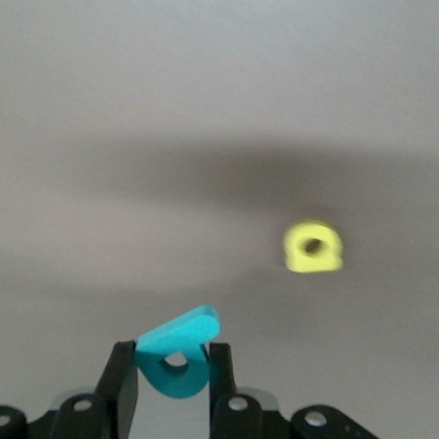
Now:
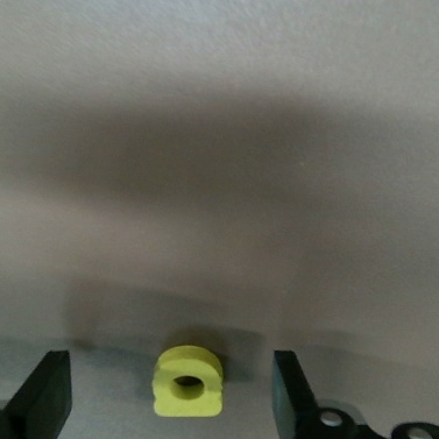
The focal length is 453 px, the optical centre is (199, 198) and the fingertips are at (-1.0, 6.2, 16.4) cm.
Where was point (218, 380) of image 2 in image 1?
[337, 240]
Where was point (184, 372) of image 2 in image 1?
[310, 236]
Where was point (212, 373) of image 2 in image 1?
[332, 235]
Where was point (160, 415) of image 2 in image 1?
[294, 271]
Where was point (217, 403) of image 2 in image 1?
[338, 260]
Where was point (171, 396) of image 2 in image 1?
[301, 255]
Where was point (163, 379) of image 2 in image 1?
[294, 242]
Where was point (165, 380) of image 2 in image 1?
[296, 243]
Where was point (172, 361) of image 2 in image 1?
[301, 226]
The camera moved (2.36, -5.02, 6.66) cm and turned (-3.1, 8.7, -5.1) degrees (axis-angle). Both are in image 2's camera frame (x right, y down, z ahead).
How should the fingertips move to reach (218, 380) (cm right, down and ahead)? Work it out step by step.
In image 1: (337, 240)
Lens distortion: small
Without the rotation = (337, 240) rotated by (3.1, -8.7, 5.1) degrees = (261, 223)
Shift in y = 223 − 380 = -157 px
Pixels from centre = 223 − 198 = 25 px
Depth = (focal length × move down − pixels from centre × move ahead) / shift = (453 × (-5.02) − 25 × 6.66) / (-157) = (-2274.06 − 166.5) / (-157) = -2440.56 / (-157) = 15.5 cm
Right of the camera = (x − centre x) × depth / focal length = (218 − 199) × 15.5 / 453 = 0.7 cm
Down from the camera = (y − centre y) × depth / focal length = (380 − 198) × 15.5 / 453 = 6.2 cm
From the fingertips = (right, down, depth) − fingertips = (0.7, 6.2, 15.5) − (-1.0, 6.2, 16.4) = (1.7, 0.0, -0.9) cm
Between the fingers? yes
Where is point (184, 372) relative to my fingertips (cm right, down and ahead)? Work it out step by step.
In image 1: (310, 236)
Lens distortion: small
Without the rotation = (310, 236) rotated by (3.1, -8.7, 5.1) degrees = (236, 217)
Shift in y = 217 − 372 = -155 px
Pixels from centre = 217 − 198 = 19 px
Depth = (focal length × move down − pixels from centre × move ahead) / shift = (453 × (-5.02) − 19 × 6.66) / (-155) = (-2274.06 − 126.54) / (-155) = -2400.6 / (-155) = 15.5 cm
Right of the camera = (x − centre x) × depth / focal length = (184 − 199) × 15.5 / 453 = -0.5 cm
Down from the camera = (y − centre y) × depth / focal length = (372 − 198) × 15.5 / 453 = 6.0 cm
From the fingertips = (right, down, depth) − fingertips = (-0.5, 6.0, 15.5) − (-1.0, 6.2, 16.4) = (0.5, -0.2, -0.9) cm
Between the fingers? yes
